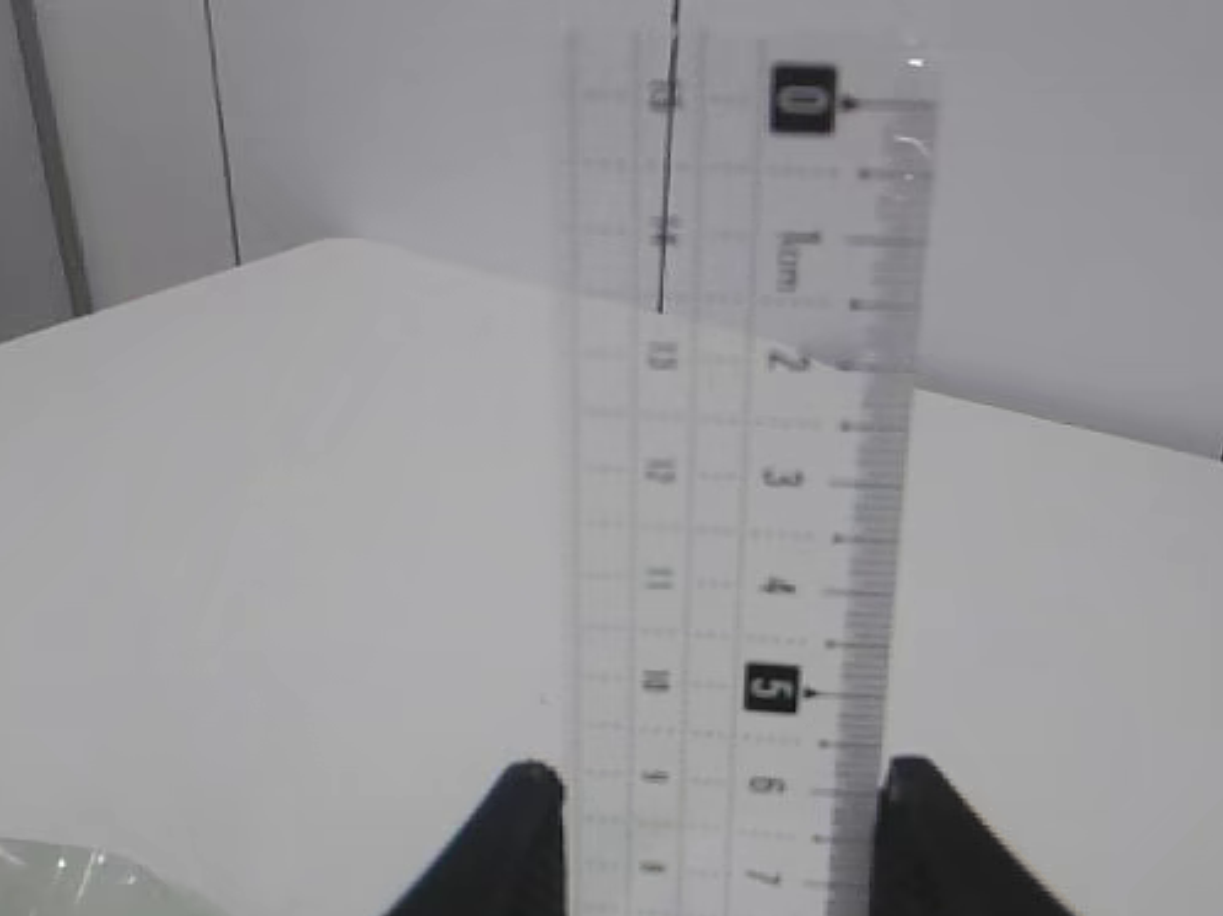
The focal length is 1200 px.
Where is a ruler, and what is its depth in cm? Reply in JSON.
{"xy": [747, 178], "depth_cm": 9.8}
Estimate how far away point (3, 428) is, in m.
0.675
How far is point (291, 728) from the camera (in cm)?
46.7
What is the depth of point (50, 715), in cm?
46.6
